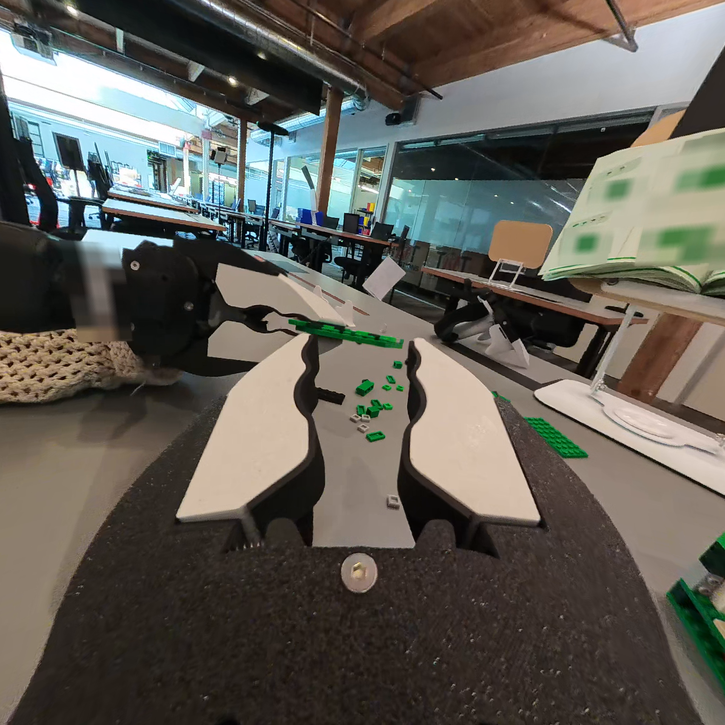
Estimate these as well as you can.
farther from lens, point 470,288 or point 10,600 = Point 470,288
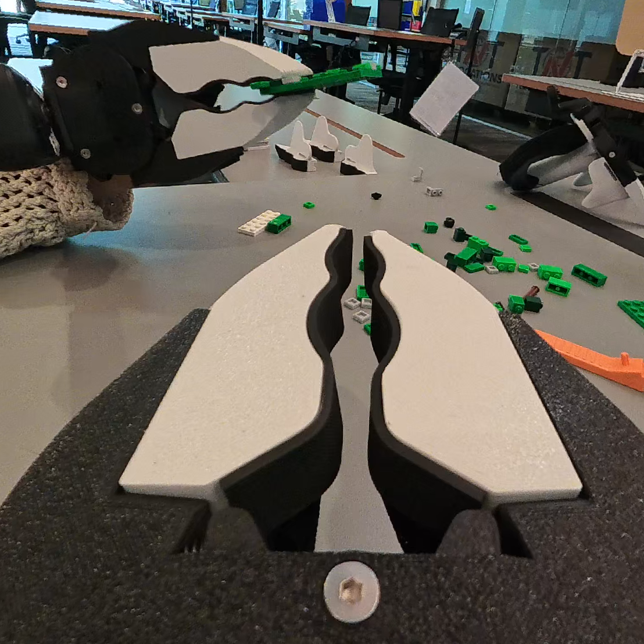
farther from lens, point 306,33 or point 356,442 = Point 306,33
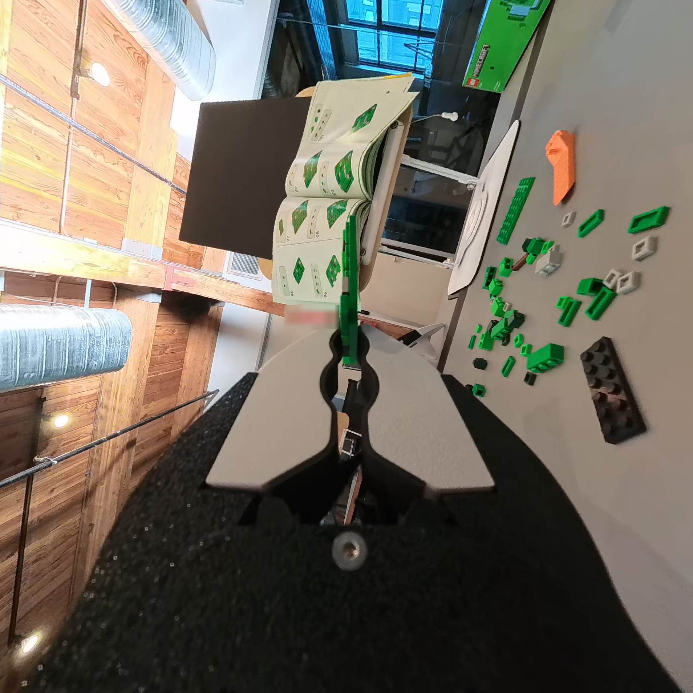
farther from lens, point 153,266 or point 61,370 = Point 153,266
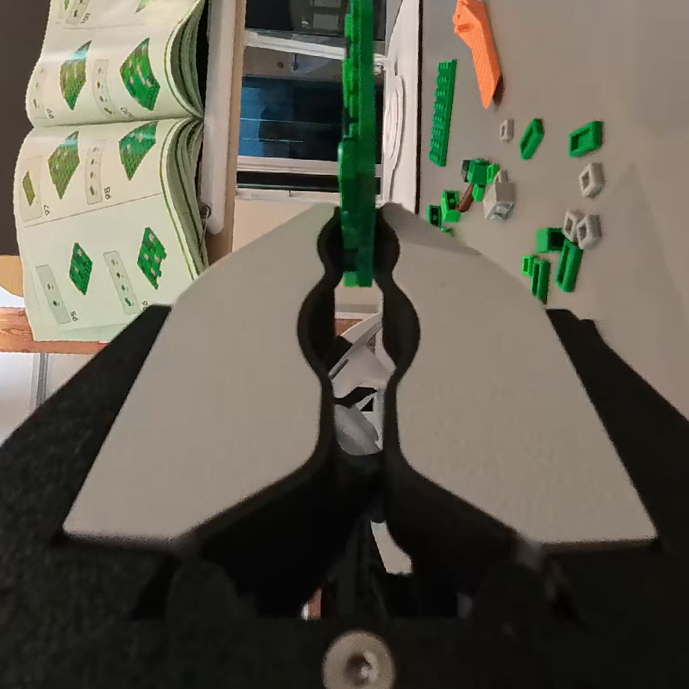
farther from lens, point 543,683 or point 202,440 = Point 202,440
